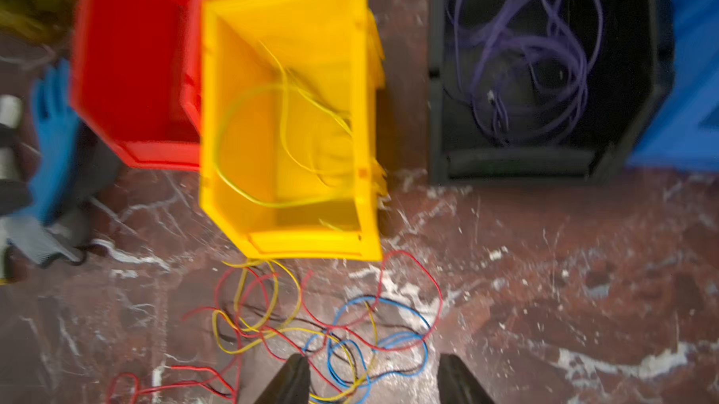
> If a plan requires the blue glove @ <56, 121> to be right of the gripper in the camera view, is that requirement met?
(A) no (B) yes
(A)
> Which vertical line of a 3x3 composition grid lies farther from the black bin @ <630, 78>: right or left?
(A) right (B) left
(B)
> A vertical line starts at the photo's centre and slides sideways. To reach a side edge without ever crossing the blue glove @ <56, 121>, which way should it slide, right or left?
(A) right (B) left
(A)
